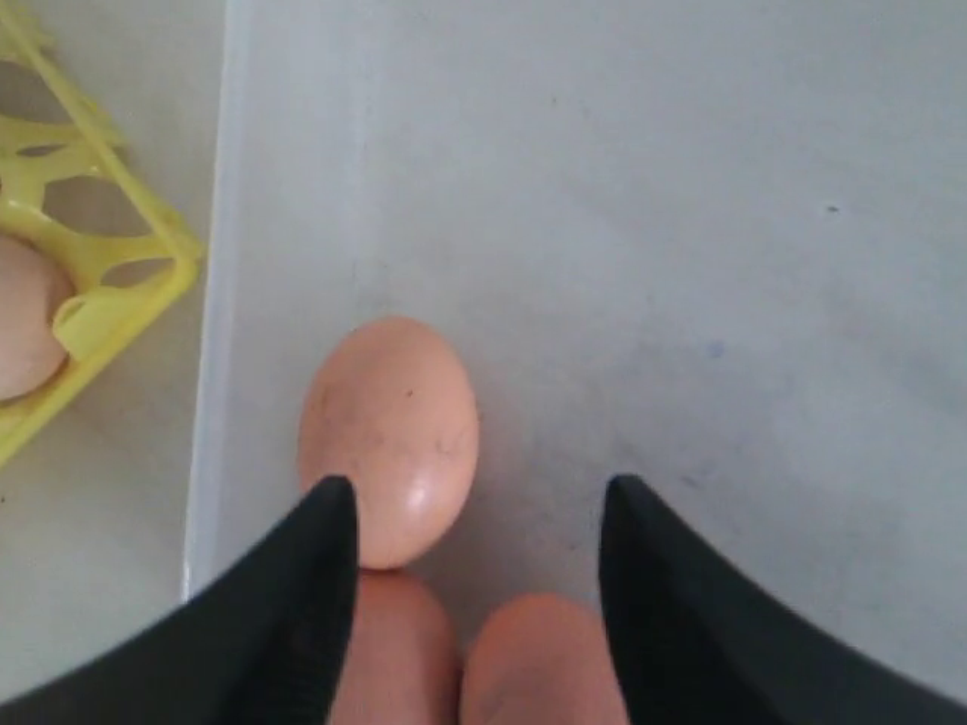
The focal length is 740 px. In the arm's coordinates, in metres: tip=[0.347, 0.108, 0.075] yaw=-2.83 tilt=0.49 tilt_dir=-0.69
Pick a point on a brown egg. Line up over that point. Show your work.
Brown egg: pixel (390, 423)
Spot straight below the gripper: (558, 467)
Offset right in the picture ~ -0.028 m
Offset up in the picture ~ 0.014 m
Picture right, in the arm's axes = (cos(yaw), sin(yaw)) = (cos(-2.83), sin(-2.83)) = (-0.952, -0.307)
Picture up, in the arm's axes = (-sin(yaw), cos(yaw)) = (0.307, -0.952)
Move = offset right * picture right + offset up * picture up = -0.028 * (-0.952, -0.307) + 0.014 * (0.307, -0.952) = (0.031, -0.005) m
New position = tip + move = (0.347, 0.108) + (0.031, -0.005) = (0.378, 0.103) m
Length of the move = sqrt(0.031**2 + (-0.005)**2) = 0.031 m
Lined up before moving (within 0.02 m)? 0.031 >= 0.02, so no
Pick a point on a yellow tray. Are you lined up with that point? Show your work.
Yellow tray: pixel (109, 310)
Spot straight below the gripper: (558, 467)
Offset right in the picture ~ -0.113 m
Offset up in the picture ~ 0.040 m
Picture right, in the arm's axes = (cos(yaw), sin(yaw)) = (cos(-2.83), sin(-2.83)) = (-0.952, -0.307)
Picture up, in the arm's axes = (-sin(yaw), cos(yaw)) = (0.307, -0.952)
Move = offset right * picture right + offset up * picture up = -0.113 * (-0.952, -0.307) + 0.040 * (0.307, -0.952) = (0.120, -0.003) m
New position = tip + move = (0.347, 0.108) + (0.120, -0.003) = (0.467, 0.105) m
Length of the move = sqrt(0.120**2 + (-0.003)**2) = 0.120 m
Lined up (within 0.02 m)? 0.120 >= 0.02, so no
